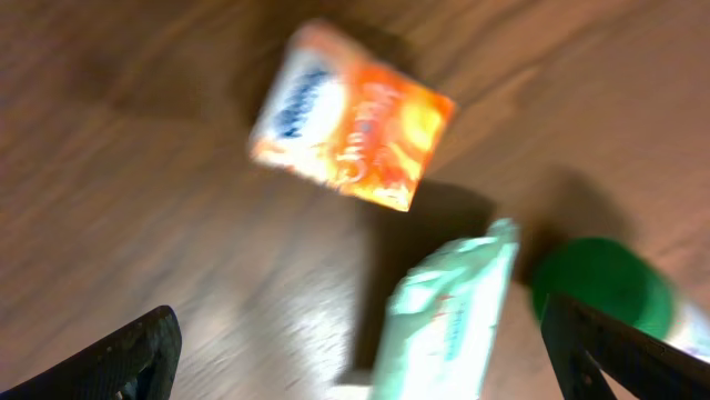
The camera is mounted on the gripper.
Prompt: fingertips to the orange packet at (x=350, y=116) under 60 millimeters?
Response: Nope.

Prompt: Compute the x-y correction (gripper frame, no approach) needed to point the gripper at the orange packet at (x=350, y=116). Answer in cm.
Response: Left 0.1 centimeters and up 4.2 centimeters.

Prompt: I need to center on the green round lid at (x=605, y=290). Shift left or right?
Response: Right.

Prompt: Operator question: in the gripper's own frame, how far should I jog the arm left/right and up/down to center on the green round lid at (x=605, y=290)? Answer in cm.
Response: Right 13.1 centimeters and down 4.9 centimeters.

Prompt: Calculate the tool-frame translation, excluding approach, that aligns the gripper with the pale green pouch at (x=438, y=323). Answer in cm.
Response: Right 4.1 centimeters and down 5.2 centimeters.

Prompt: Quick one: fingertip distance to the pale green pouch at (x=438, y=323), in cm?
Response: 8.8 centimeters.

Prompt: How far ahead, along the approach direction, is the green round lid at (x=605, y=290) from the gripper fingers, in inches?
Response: 3.1 inches.

